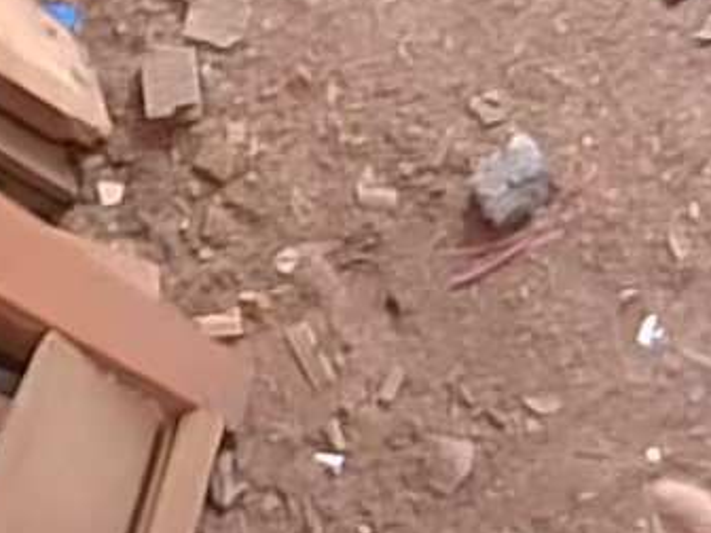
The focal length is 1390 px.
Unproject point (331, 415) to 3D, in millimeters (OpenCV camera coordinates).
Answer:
(-26, 160, 1485)

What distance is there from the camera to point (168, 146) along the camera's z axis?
60.99 inches

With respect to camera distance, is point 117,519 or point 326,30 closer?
point 117,519

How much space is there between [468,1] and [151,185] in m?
0.416

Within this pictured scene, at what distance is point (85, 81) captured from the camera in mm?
1529

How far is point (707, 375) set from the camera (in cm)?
151.1

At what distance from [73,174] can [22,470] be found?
1.569 feet

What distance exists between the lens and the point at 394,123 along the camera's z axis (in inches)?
61.04

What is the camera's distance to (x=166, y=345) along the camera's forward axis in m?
1.318

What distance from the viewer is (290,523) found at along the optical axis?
1458 millimetres

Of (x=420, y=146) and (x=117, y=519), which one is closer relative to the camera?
(x=117, y=519)

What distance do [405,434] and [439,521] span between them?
0.323ft

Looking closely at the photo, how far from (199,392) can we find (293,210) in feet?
0.880

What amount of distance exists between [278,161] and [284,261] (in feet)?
0.368

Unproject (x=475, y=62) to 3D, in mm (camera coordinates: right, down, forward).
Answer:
(133, -227, 1575)

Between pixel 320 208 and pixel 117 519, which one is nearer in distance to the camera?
pixel 117 519

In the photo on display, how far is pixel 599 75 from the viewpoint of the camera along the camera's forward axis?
5.180 feet

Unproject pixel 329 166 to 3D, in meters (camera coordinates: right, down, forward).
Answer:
(-0.030, -0.110, 1.546)

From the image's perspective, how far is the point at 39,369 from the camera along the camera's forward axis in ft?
3.650

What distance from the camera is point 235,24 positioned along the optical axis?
1.580 meters

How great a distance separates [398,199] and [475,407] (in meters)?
0.243
